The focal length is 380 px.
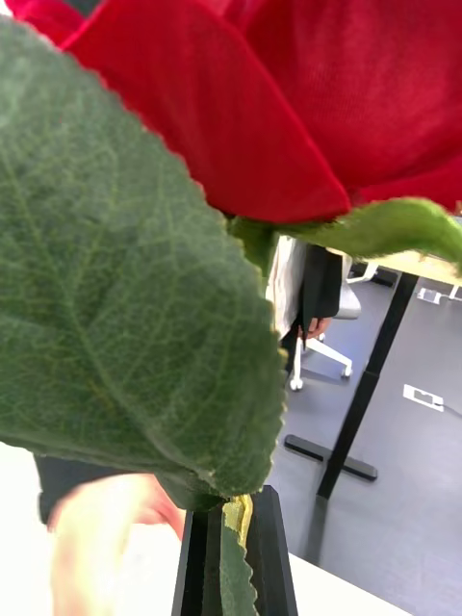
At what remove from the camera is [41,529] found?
43.2cm

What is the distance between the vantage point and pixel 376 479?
1.56 metres

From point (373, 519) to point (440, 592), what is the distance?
0.27m

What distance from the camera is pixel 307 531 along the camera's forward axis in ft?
4.24

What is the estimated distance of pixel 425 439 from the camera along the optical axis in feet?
6.03

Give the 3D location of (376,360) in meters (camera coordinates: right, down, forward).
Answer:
(0.460, 0.156, 1.152)

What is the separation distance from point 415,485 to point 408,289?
996 millimetres

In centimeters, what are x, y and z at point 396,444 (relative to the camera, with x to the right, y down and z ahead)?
(80.2, 63.7, 177.4)

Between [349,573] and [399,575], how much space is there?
0.18 m

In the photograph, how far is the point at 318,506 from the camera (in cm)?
139.2

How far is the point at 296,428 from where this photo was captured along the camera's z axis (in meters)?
1.75

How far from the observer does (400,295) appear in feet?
3.46

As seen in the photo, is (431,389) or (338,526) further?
(431,389)

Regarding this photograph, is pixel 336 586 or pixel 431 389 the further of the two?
pixel 431 389

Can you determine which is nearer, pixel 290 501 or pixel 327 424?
pixel 290 501

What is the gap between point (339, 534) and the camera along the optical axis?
4.287 ft

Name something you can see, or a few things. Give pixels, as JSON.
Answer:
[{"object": "red rose", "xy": [289, 96]}]

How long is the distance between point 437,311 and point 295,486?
8.308 feet
